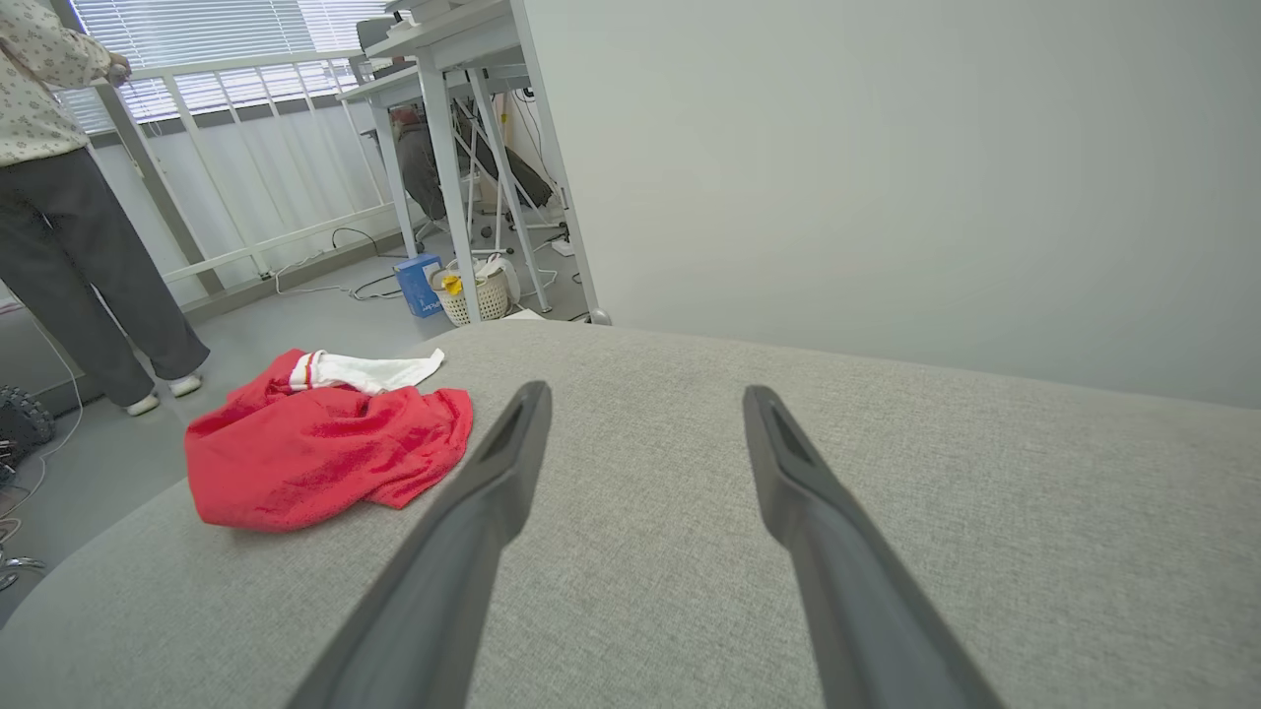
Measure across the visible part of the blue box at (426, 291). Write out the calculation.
Physical span ~ 18.8 cm
Edge pixels: (414, 258), (434, 312)
Span in pixels = sqrt((434 - 414)**2 + (312 - 258)**2) = 58 px
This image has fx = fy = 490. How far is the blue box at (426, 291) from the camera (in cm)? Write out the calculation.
Distance from the camera = focal length * physical span / span in pixels = 490 * 18.8 / 58 = 158.8 cm
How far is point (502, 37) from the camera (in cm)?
80.5
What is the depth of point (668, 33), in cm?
51.6
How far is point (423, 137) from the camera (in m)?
2.21
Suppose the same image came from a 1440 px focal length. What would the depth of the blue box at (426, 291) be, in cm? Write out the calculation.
Distance from the camera = focal length * physical span / span in pixels = 1440 * 18.8 / 58 = 466.8 cm
